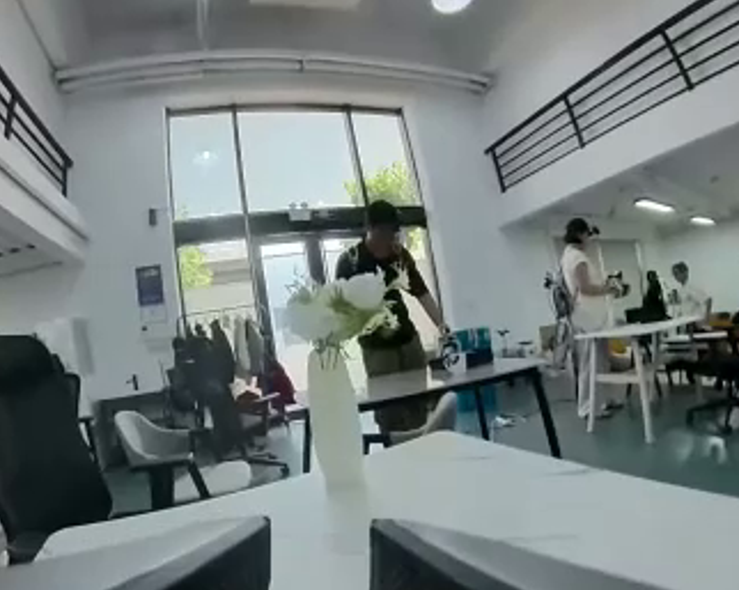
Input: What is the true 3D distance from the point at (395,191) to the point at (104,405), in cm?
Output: 471 centimetres.
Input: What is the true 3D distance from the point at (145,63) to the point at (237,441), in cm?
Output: 450 centimetres.
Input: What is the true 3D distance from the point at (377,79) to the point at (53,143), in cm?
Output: 447 centimetres.
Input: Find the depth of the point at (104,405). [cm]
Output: 291 centimetres.
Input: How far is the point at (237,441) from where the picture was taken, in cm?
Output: 208 centimetres.
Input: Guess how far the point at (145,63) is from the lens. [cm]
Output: 341 centimetres.
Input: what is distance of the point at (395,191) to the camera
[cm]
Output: 513 centimetres.
